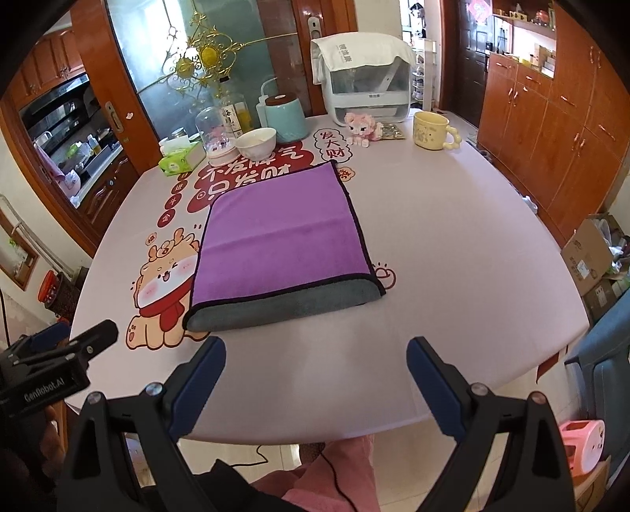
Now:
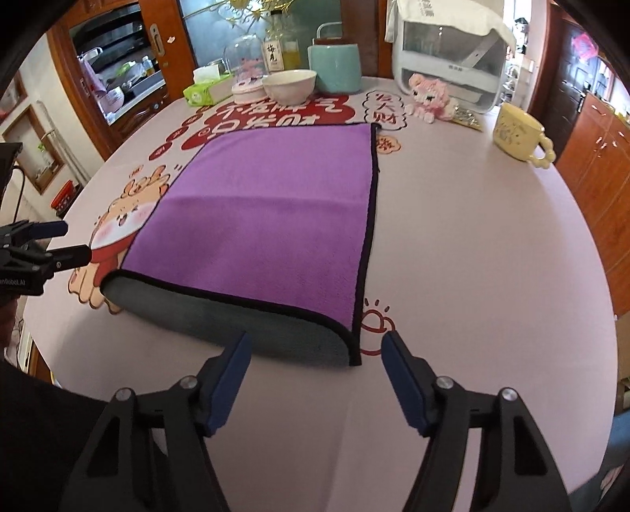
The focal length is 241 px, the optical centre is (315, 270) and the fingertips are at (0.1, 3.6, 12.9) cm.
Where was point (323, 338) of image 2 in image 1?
[363, 285]
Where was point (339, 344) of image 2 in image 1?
[372, 285]
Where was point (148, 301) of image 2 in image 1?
[239, 313]
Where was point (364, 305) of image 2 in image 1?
[373, 267]
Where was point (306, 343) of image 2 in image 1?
[355, 291]
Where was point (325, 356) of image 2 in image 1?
[367, 295]
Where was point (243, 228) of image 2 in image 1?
[285, 249]
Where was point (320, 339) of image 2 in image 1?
[361, 286]
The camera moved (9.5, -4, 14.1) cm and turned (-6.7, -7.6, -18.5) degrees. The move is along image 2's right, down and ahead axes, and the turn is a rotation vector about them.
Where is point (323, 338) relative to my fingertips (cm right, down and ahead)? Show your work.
Match in image 1: (363, 285)
Lens distortion: small
With the camera's turn undone = (363, 285) rotated by (6.7, 7.6, 18.5) degrees = (394, 277)
Shift in x = 394 - 323 = 71 px
Pixels from centre = 394 - 315 = 79 px
Depth = (focal length * move right - pixels from centre * move ahead) / shift = (241 * 9.5 - 79 * 14.1) / 71 = (2289.5 - 1113.9) / 71 = 1175.6 / 71 = 16.6 cm
Right of the camera = (x - centre x) * depth / focal length = (323 - 315) * 16.6 / 241 = 0.6 cm
Down from the camera = (y - centre y) * depth / focal length = (338 - 270) * 16.6 / 241 = 4.7 cm
Offset = (right, down, depth) - fingertips = (0.6, 4.7, 16.6) - (0.1, 3.6, 12.9) = (0.5, 1.1, 3.7) cm
Between the fingers? no
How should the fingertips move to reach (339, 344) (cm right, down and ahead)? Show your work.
Match in image 1: (372, 285)
Lens distortion: small
With the camera's turn undone = (372, 285) rotated by (6.7, 7.6, 18.5) degrees = (403, 280)
Shift in x = 403 - 339 = 64 px
Pixels from centre = 403 - 315 = 88 px
Depth = (focal length * move right - pixels from centre * move ahead) / shift = (241 * 9.5 - 88 * 14.1) / 64 = (2289.5 - 1240.8) / 64 = 1048.7 / 64 = 16.4 cm
Right of the camera ~ 1.7 cm
Down from the camera ~ 5.2 cm
Offset = (right, down, depth) - fingertips = (1.7, 5.2, 16.4) - (0.1, 3.6, 12.9) = (1.6, 1.6, 3.5) cm
Between the fingers? no
